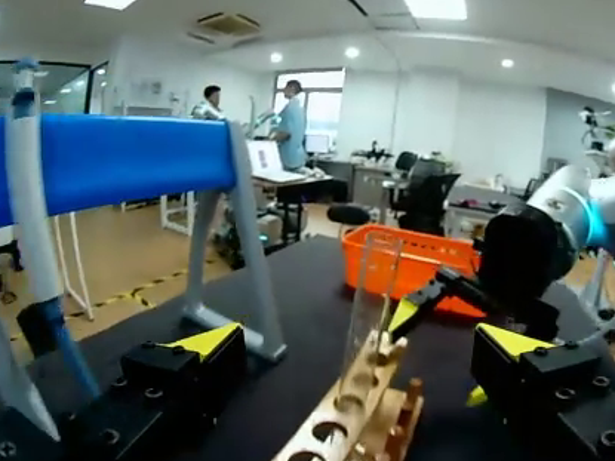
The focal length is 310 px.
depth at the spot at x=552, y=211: 0.270 meters.
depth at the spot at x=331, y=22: 3.373 meters.
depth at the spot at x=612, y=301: 1.801 meters.
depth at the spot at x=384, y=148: 4.801 meters.
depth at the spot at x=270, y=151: 2.381 meters.
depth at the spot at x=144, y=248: 2.665 meters.
